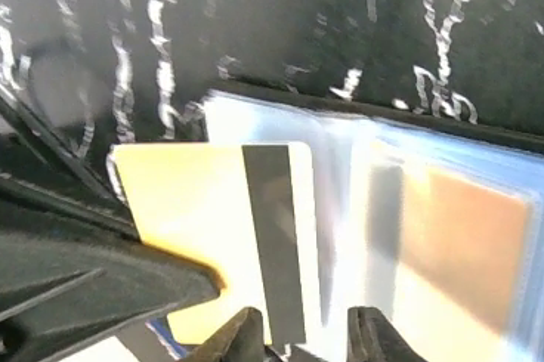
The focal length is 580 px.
From the wrist camera's view, toward which side should the card @ [194, 238] be moved to get in line with the gripper? -> right
Does the gripper undershoot the card @ [194, 238] with its fingertips when it advances 70mm in its pointing direction? True or false? -> false
